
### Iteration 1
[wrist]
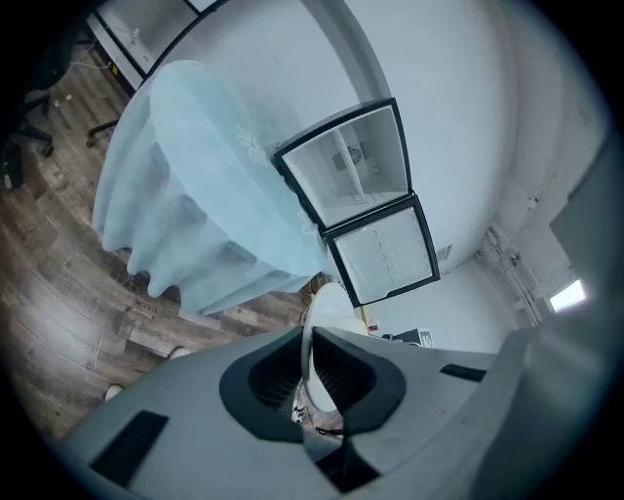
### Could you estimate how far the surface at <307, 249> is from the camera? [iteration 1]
489 millimeters

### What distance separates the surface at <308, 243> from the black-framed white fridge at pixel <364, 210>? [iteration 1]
313 millimeters


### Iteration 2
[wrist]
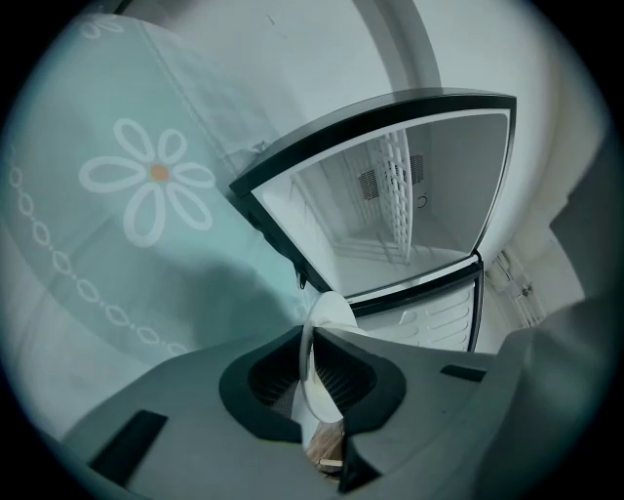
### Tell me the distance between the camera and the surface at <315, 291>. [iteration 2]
365 millimeters

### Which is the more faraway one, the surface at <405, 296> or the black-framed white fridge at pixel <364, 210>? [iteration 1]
The surface at <405, 296>

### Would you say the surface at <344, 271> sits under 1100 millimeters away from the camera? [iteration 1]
Yes

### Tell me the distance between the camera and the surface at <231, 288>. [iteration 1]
323 millimeters

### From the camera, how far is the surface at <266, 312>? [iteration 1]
1178 millimeters

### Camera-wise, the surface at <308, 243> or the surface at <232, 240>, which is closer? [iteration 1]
The surface at <232, 240>

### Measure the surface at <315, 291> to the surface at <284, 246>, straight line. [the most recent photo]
166 millimeters

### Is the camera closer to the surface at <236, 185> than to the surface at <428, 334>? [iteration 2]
Yes

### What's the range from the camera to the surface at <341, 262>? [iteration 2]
479 millimeters

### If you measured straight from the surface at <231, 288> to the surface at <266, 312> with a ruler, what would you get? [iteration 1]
978 millimeters

